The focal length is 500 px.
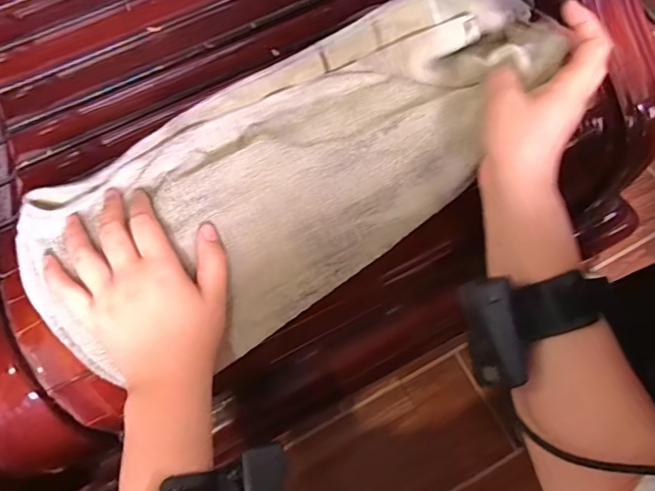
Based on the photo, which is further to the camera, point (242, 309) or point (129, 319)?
point (242, 309)

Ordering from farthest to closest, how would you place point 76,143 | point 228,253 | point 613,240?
1. point 613,240
2. point 76,143
3. point 228,253

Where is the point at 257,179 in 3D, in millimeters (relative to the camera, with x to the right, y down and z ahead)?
(-51, -49, 375)

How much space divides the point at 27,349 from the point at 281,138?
0.774 feet

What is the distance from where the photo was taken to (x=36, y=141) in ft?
1.524

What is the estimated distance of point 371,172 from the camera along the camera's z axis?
0.377 m

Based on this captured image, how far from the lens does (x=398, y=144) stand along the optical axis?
0.378m

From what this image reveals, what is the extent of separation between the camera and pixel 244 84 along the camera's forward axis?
0.381m

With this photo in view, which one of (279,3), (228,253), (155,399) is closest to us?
(155,399)

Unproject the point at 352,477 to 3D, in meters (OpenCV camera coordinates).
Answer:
(0.038, 0.344, 0.738)

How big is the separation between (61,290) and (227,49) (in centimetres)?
27.9

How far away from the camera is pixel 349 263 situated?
1.268ft

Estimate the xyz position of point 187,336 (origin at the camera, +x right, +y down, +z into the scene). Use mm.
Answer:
(-90, 59, 331)

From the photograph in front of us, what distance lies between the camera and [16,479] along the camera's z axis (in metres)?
0.388

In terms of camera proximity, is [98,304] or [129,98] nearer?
[98,304]

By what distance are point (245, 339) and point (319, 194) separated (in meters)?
0.124

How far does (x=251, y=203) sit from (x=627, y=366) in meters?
0.279

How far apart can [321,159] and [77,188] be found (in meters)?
0.176

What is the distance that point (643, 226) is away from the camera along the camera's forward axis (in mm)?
725

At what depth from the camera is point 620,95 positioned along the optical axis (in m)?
0.414

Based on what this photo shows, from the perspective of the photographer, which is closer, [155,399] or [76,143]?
[155,399]

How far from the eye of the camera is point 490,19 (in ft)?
1.337

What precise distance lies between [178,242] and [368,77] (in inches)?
7.80
